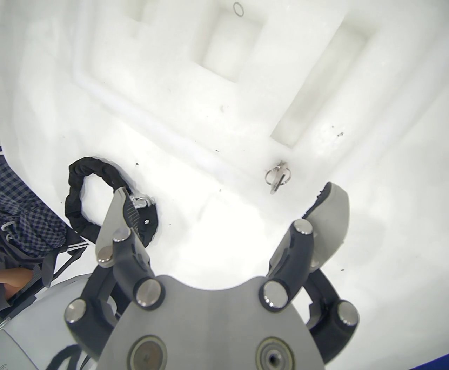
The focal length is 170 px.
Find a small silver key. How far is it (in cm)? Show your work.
Pixel: (277, 176)
Endpoints: (268, 184), (289, 169)
Apparent size = sqrt((289 - 268)^2 + (184 - 169)^2) = 26 px
True size ≈ 2.3 cm
Depth = focal length * true size / apparent size = 170 * 2.3 / 26 = 15.0 cm
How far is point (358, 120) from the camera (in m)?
0.117
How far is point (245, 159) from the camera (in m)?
0.157
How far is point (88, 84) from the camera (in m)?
0.192
